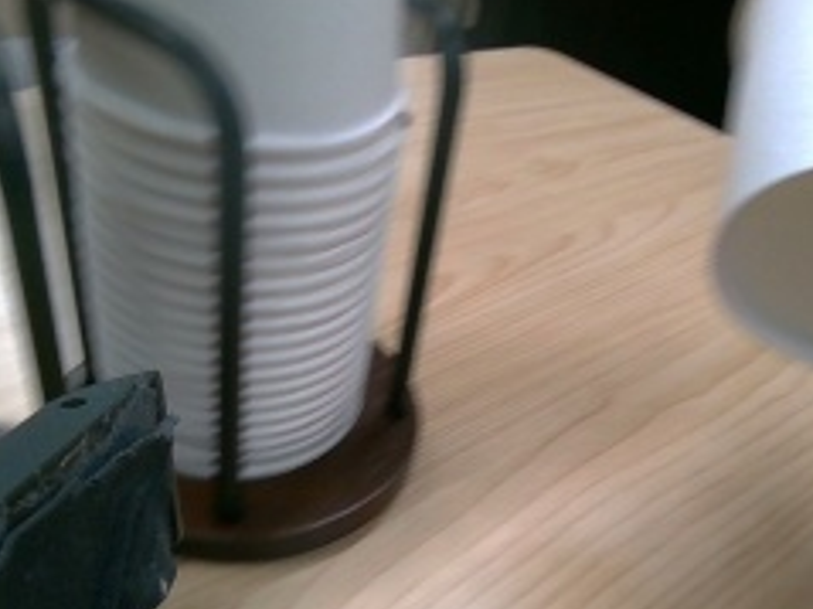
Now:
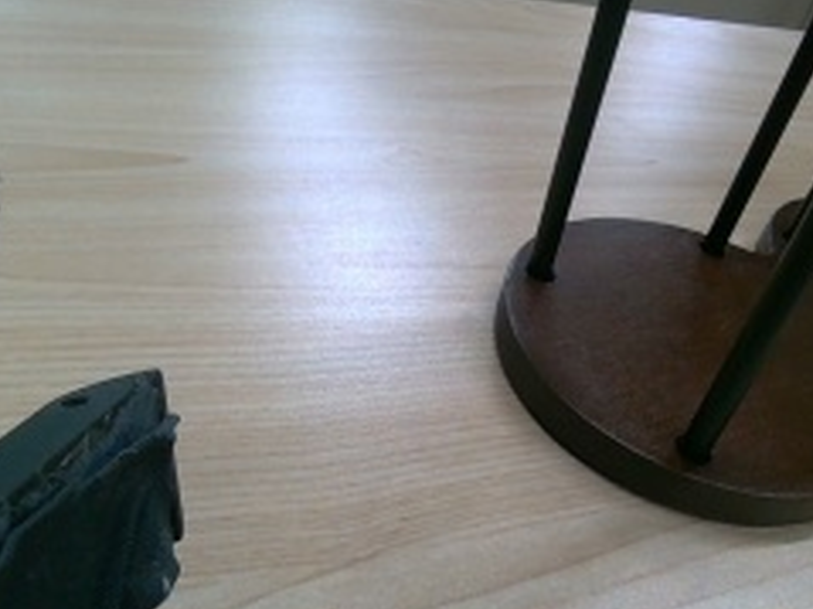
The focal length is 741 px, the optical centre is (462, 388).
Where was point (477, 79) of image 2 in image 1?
out of view
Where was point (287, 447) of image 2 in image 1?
out of view
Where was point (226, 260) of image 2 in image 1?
out of view
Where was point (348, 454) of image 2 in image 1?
out of view
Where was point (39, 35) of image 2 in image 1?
out of view
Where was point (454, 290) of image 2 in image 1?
out of view
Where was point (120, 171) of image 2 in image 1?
out of view
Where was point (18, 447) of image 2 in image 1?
on the gripper
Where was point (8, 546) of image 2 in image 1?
on the gripper
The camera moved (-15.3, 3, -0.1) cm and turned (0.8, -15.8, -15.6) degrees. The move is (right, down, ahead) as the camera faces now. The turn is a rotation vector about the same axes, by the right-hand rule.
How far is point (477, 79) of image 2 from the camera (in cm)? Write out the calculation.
Same point in image 1: out of view, so can't triangulate
Depth ≈ 31.6 cm
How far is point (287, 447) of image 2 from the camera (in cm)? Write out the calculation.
Same point in image 1: out of view, so can't triangulate
Depth ≈ 15.2 cm
